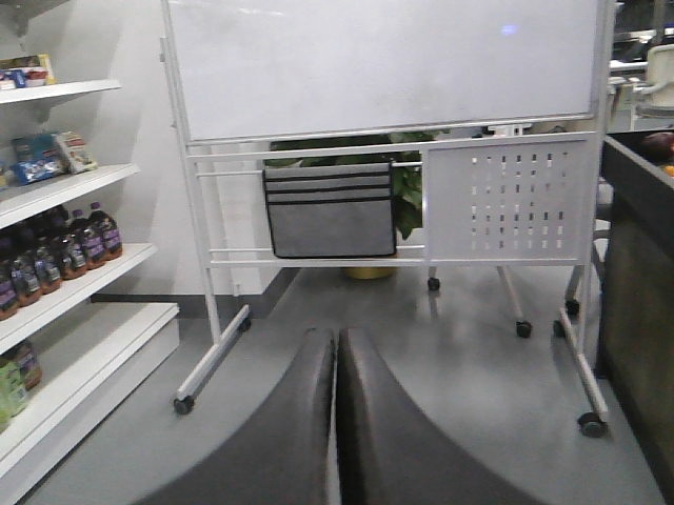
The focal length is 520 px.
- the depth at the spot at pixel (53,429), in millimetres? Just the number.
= 1461
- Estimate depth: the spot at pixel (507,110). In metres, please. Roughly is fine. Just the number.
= 1.42
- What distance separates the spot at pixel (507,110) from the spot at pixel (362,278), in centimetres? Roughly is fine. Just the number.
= 127
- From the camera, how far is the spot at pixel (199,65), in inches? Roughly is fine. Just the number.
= 62
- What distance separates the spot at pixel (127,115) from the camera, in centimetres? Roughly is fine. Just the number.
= 206
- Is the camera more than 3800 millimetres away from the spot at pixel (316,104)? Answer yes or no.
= no
